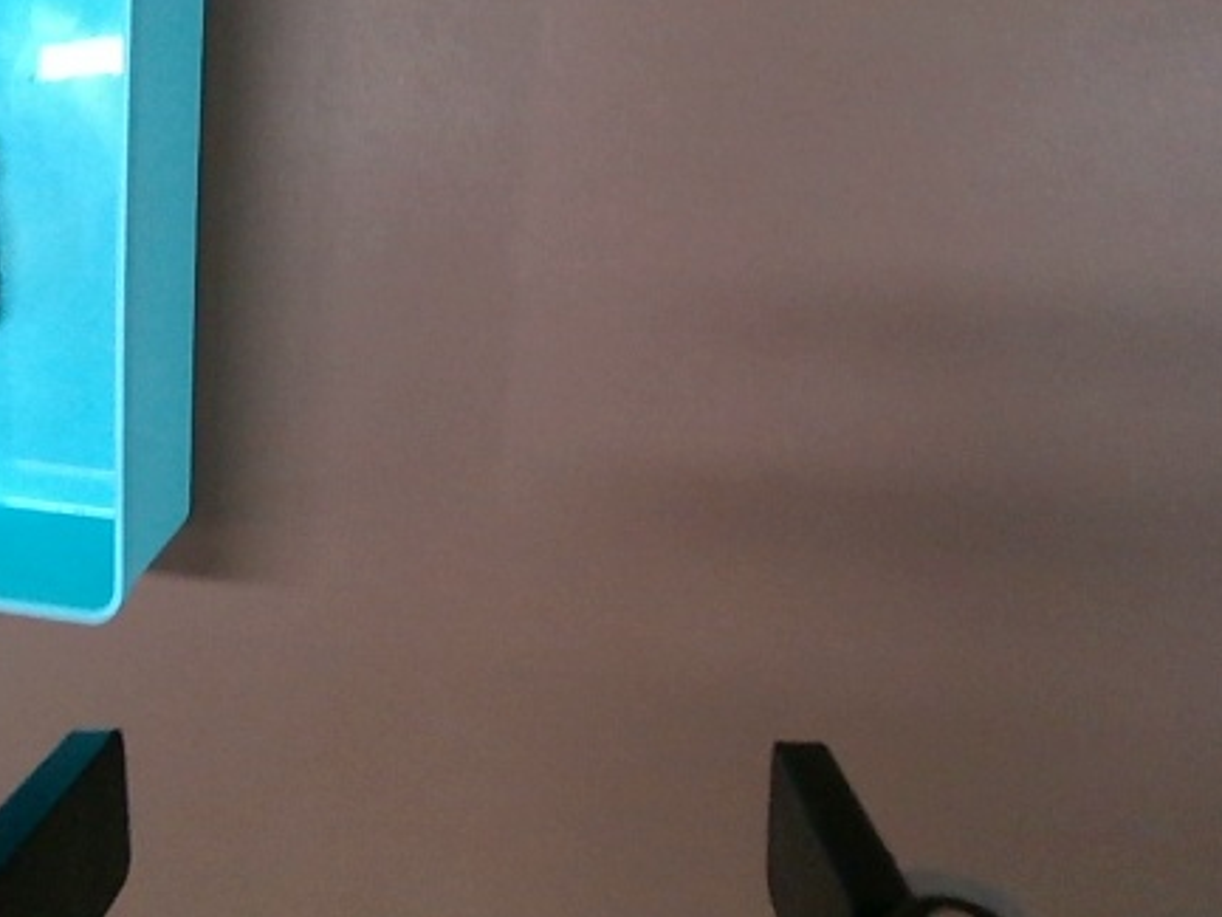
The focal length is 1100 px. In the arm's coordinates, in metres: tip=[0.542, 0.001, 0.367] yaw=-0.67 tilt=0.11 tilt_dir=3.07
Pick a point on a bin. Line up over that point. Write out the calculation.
Bin: pixel (165, 210)
Where the gripper would land: (569, 402)
Error right in the picture ≈ -0.175 m
Error up in the picture ≈ 0.096 m
Picture right, in the arm's axes = (cos(yaw), sin(yaw)) = (cos(-0.67), sin(-0.67)) = (0.784, -0.621)
Picture up, in the arm's axes = (-sin(yaw), cos(yaw)) = (0.621, 0.784)
Move = error right * picture right + error up * picture up = -0.175 * (0.784, -0.621) + 0.096 * (0.621, 0.784) = (-0.078, 0.184) m
New position = tip + move = (0.542, 0.001) + (-0.078, 0.184) = (0.464, 0.185) m
Distance to move = sqrt((-0.078)^2 + 0.184^2) = 0.200 m
Lined up before moving (within 0.02 m)? 0.200 >= 0.02, so no
